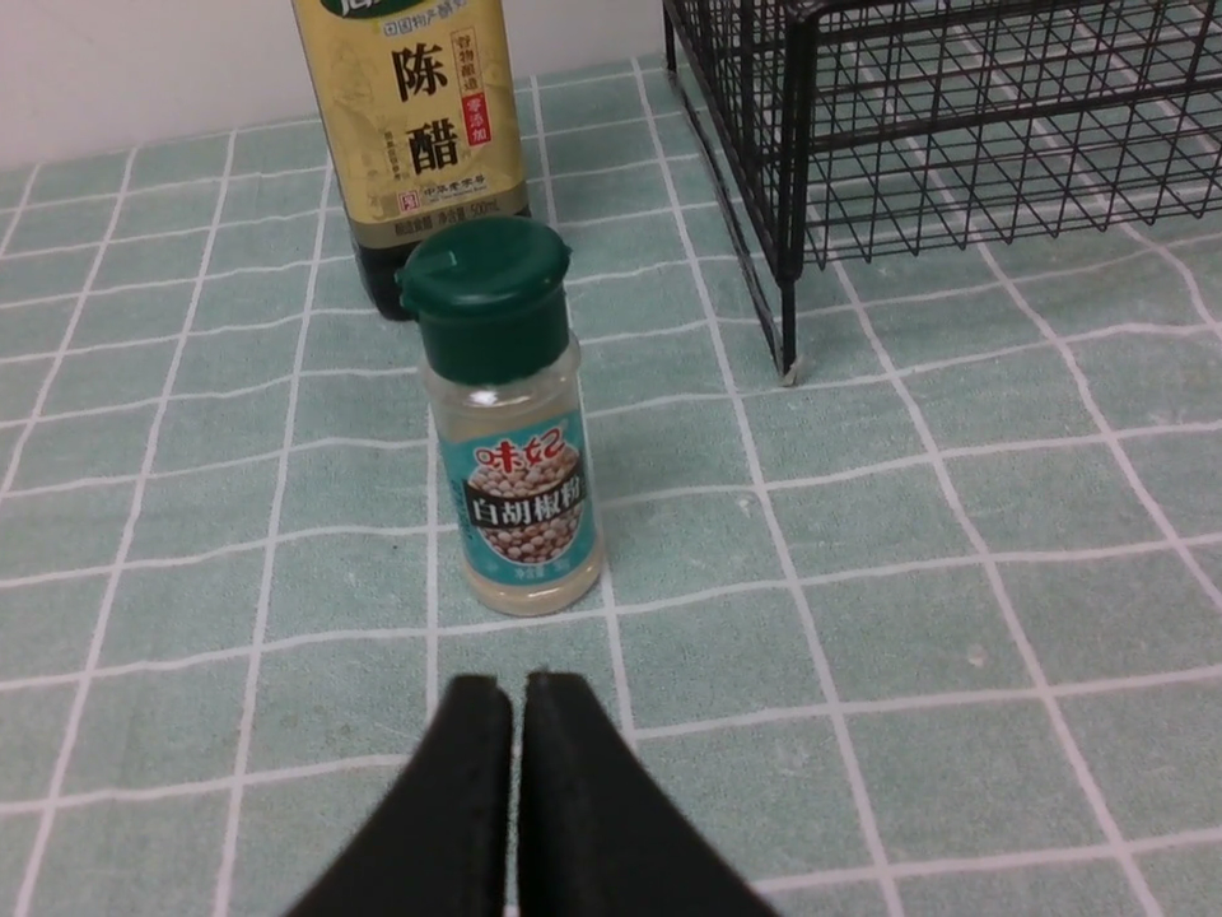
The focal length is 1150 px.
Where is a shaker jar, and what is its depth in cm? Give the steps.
Location: (511, 420)
Endpoints: (435, 424), (581, 409)
Apparent span = sqrt((581 - 435)**2 + (424 - 409)**2) = 147 px
Physical span ~ 3.5 cm
Depth = focal length * physical span / apparent span = 1150 * 3.5 / 147 = 27.4 cm
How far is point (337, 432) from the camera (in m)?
0.377
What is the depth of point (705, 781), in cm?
26.4
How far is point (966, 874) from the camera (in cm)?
24.0
